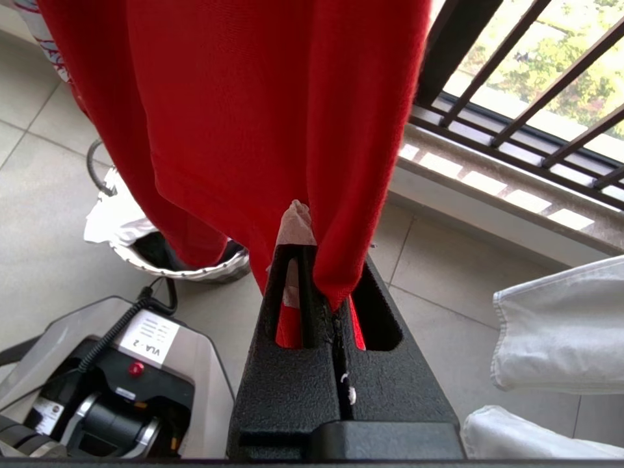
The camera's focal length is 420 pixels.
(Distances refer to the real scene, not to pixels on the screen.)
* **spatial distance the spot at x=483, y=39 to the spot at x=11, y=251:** 1292 mm
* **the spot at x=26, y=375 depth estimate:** 840 mm
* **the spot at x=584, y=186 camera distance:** 987 mm
